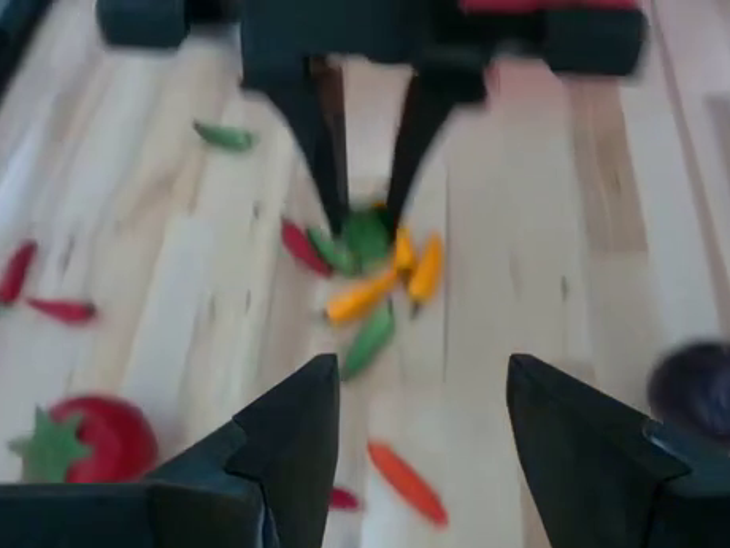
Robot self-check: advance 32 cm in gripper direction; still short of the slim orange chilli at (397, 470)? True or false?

False

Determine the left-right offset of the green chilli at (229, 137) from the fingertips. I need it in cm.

left: 13.6

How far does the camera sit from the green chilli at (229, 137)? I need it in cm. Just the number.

43.4

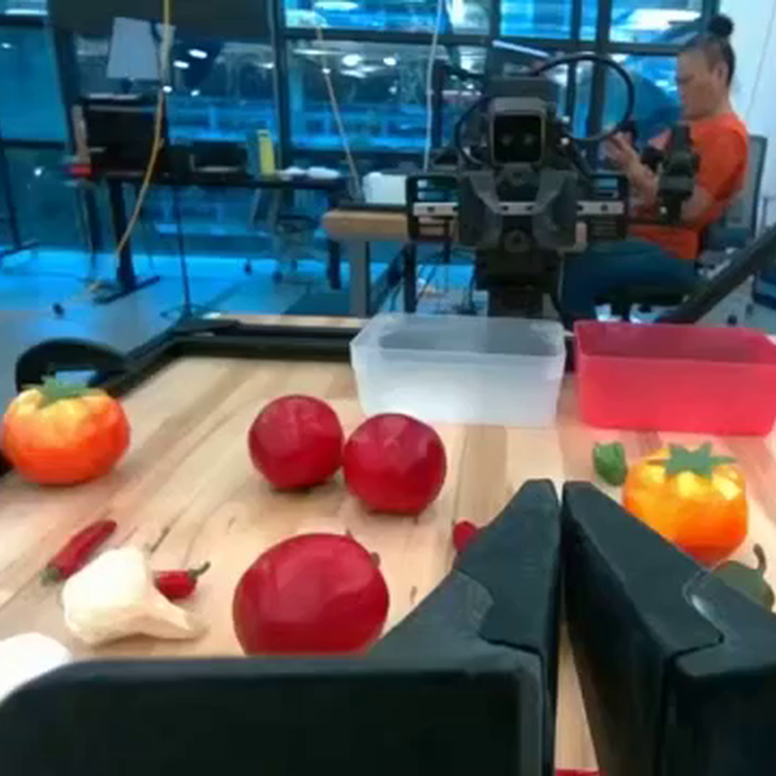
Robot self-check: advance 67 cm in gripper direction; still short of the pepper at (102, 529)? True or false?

False

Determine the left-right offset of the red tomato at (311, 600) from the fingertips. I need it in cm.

left: 8.7

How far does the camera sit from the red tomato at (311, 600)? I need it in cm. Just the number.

29.1

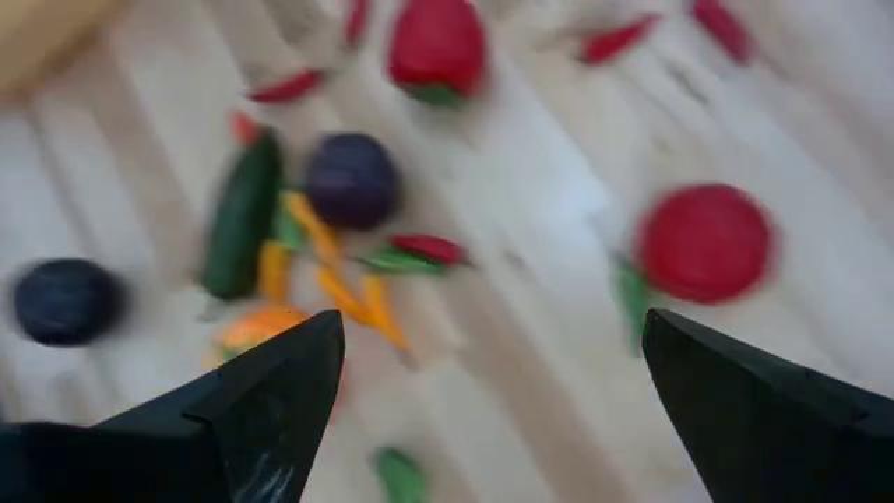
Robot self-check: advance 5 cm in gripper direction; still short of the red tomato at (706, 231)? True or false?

True

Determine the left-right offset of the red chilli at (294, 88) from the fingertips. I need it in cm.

left: 13.1

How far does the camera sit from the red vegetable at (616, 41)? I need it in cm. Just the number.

29.5

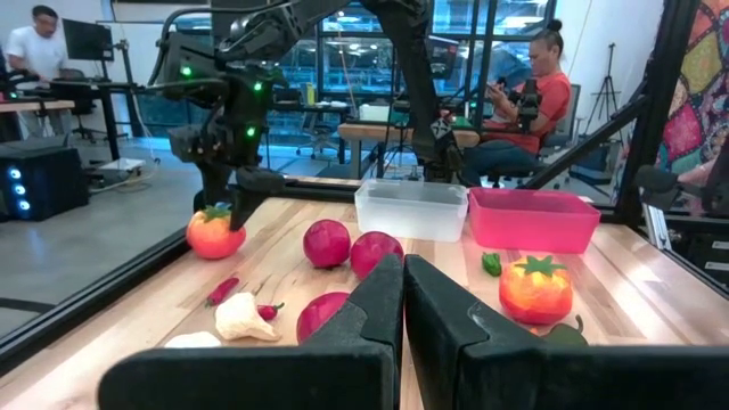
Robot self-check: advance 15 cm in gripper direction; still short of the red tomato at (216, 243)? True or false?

True

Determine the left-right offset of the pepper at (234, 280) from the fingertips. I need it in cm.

left: 17.7

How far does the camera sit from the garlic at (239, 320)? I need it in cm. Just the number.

35.2

